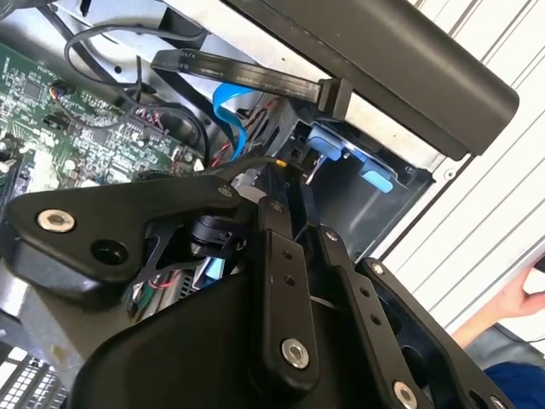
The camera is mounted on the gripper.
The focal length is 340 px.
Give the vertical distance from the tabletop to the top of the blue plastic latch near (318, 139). Its top is 16.0 centimetres up.
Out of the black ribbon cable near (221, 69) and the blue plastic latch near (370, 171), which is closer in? That's the black ribbon cable.
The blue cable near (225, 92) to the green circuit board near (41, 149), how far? Close to 22.9 centimetres.
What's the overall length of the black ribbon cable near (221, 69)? 6.3 centimetres, roughly.
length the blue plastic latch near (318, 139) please Probably 1.6 centimetres.
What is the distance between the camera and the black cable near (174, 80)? Estimated at 16.3 centimetres.
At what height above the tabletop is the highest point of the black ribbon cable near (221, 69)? It reaches 18.9 centimetres.
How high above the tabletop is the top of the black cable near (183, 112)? Its top is 2.3 centimetres up.
